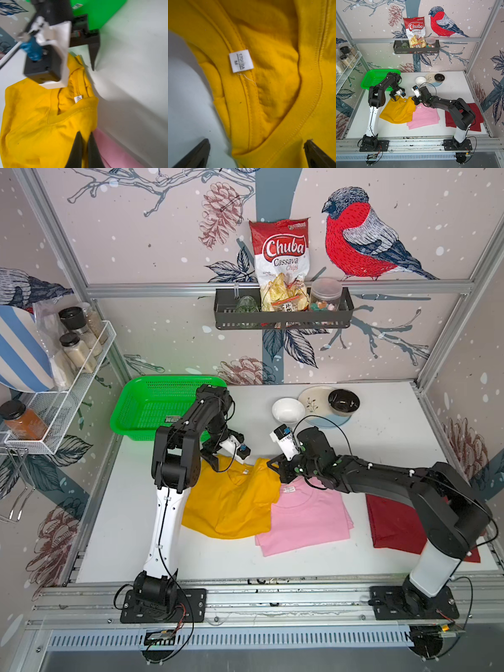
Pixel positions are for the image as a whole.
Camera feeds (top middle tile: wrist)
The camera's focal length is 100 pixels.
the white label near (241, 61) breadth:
0.7 in
